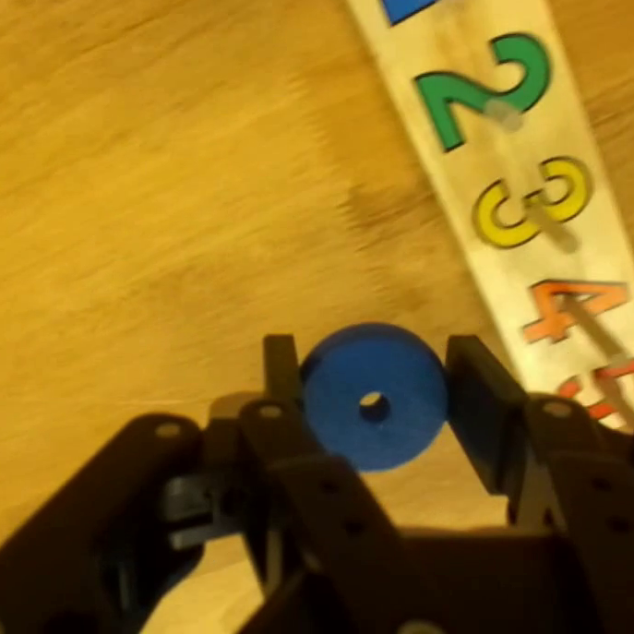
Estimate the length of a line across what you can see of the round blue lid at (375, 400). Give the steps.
True size ≈ 3.7 cm
Edge pixels: (359, 325), (390, 468)
Apparent size = √((390 - 359)² + (468 - 325)²) = 146 px
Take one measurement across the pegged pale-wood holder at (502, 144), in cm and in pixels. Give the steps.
True size ≈ 5.5 cm
Edge pixels: (446, 215), (597, 147)
Apparent size = √((597 - 446)² + (215 - 147)²) = 166 px
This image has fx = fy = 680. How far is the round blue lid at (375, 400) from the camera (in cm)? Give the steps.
Distance from the camera = focal length × true size / apparent size = 680 × 3.7 / 146 = 17.2 cm
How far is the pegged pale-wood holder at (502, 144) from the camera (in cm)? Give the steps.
Distance from the camera = focal length × true size / apparent size = 680 × 5.5 / 166 = 22.5 cm
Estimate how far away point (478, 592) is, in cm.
8.4
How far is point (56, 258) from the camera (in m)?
0.26
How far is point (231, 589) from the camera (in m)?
0.34
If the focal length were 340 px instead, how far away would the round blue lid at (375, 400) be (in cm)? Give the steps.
Distance from the camera = focal length × true size / apparent size = 340 × 3.7 / 146 = 8.6 cm
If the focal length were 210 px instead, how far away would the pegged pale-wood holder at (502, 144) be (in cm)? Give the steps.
Distance from the camera = focal length × true size / apparent size = 210 × 5.5 / 166 = 7.0 cm
